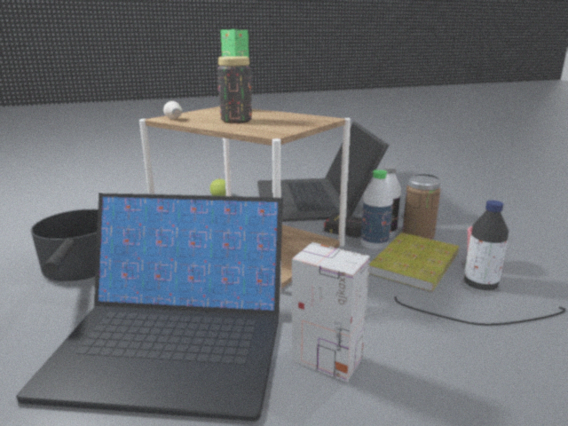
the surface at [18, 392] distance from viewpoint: 614 millimeters
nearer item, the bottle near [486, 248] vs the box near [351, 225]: The bottle
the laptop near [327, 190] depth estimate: 1416 millimeters
